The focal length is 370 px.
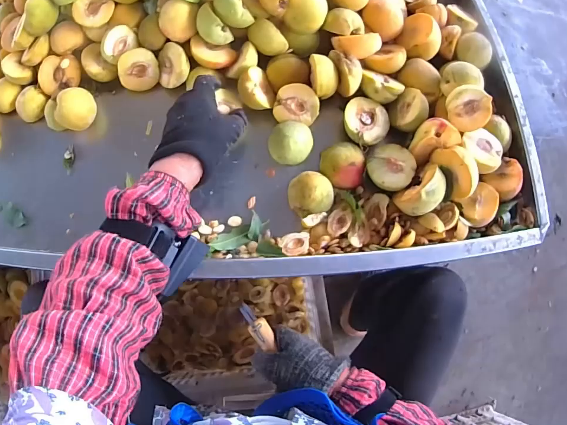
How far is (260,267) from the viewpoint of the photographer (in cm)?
39.6

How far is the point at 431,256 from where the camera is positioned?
0.404 meters

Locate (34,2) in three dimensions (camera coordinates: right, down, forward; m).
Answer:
(-0.342, -0.285, 0.354)

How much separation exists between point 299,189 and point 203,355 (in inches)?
15.41

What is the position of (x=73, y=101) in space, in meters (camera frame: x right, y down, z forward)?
(-0.281, -0.144, 0.414)

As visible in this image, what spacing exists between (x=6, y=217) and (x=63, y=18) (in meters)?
0.326

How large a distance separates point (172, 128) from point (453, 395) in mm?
939

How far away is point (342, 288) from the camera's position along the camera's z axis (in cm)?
85.9

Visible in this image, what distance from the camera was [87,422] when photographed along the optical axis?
7.34 inches

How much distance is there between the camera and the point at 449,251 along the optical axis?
1.327 feet

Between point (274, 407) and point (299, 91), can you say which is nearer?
point (274, 407)

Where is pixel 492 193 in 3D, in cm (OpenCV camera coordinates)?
(28.1, -1.6, 43.2)

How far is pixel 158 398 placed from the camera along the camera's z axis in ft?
1.575

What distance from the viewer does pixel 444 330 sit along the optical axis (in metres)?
0.378

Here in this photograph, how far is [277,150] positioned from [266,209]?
0.074m

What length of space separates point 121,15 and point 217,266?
0.378 meters

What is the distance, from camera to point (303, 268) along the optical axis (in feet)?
1.305

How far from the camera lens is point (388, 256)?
0.401m

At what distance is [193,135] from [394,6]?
1.169 ft
